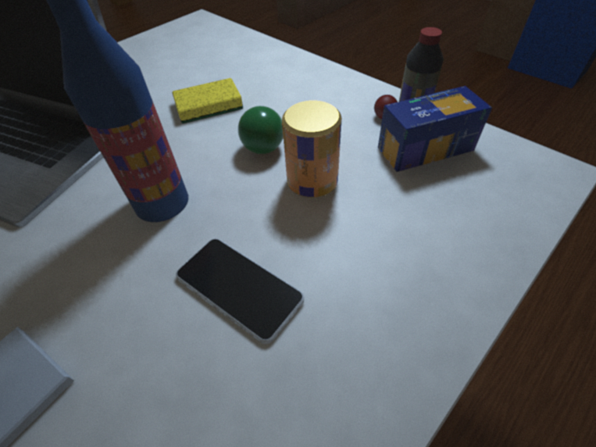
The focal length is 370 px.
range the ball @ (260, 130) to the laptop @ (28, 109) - 46 centimetres
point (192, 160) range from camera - 58 centimetres
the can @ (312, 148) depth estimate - 44 centimetres
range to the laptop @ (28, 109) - 66 centimetres
